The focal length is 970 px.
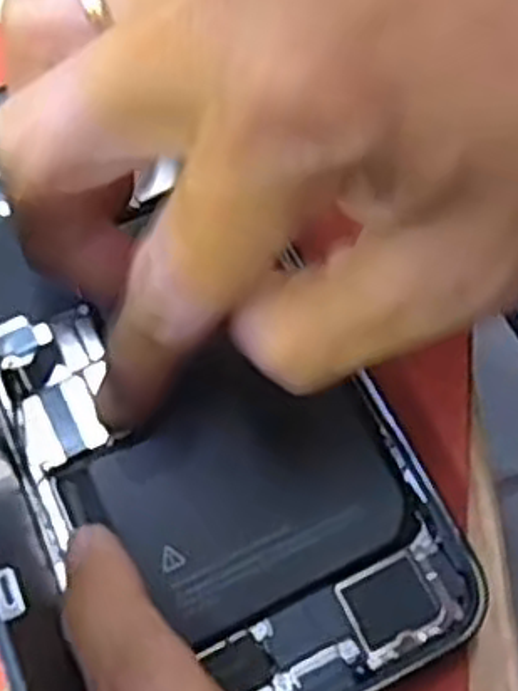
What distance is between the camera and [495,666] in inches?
8.67

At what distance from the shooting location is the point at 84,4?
0.174 meters

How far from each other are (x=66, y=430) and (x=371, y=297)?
80 millimetres

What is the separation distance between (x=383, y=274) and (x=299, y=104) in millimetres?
39

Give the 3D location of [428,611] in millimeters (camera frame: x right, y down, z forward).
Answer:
(33, 52, 208)

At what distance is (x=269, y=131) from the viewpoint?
0.475ft

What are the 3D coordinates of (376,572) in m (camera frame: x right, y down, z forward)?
(0.023, 0.045, 0.210)

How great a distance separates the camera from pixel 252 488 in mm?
213

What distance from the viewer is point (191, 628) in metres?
0.203

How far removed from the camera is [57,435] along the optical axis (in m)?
0.214

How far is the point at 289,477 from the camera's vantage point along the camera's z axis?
8.42 inches

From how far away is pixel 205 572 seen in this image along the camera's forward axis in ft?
0.678

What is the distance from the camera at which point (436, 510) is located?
0.705 feet

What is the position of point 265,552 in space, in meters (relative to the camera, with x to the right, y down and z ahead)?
(0.001, 0.042, 0.209)
